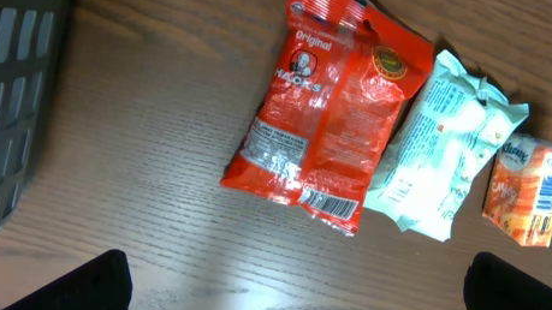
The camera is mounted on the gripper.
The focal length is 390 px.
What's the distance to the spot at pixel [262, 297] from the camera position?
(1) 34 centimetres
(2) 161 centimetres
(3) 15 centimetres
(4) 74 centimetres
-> 1
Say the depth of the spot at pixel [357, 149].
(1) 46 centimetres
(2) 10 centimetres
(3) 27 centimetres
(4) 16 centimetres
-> 3
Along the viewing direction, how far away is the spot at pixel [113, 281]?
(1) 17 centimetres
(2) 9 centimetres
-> 2
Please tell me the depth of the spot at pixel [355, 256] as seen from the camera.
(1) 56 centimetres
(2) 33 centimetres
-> 2
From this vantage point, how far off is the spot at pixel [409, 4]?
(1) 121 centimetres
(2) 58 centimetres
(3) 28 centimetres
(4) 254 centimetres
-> 3
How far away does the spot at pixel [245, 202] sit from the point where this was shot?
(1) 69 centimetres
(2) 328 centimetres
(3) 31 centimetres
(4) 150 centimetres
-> 3
